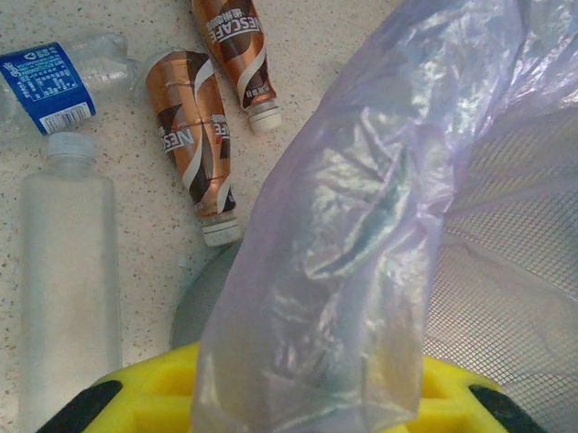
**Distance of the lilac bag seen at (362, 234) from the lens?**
6.1 cm

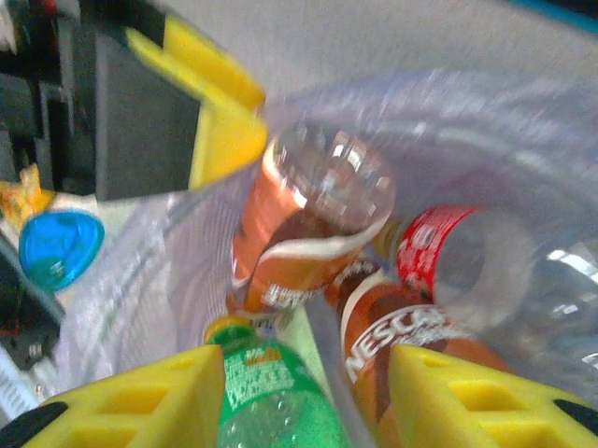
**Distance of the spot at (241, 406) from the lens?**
13.4 cm

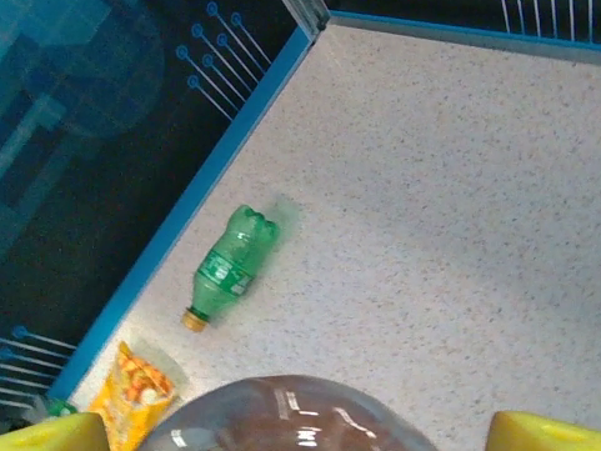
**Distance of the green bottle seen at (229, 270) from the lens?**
56.3 cm

